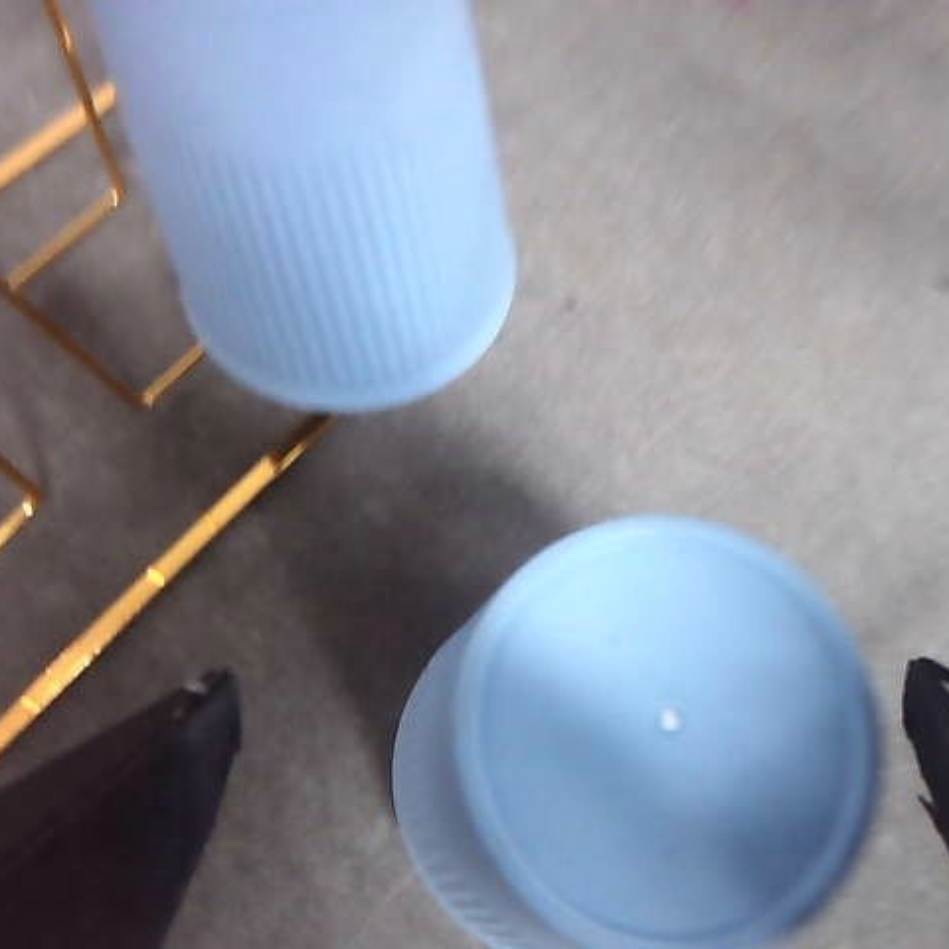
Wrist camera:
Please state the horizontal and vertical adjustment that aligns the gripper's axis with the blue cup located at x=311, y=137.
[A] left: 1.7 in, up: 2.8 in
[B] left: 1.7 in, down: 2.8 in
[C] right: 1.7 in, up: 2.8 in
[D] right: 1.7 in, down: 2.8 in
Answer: A
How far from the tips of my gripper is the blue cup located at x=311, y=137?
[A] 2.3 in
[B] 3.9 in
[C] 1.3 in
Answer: B
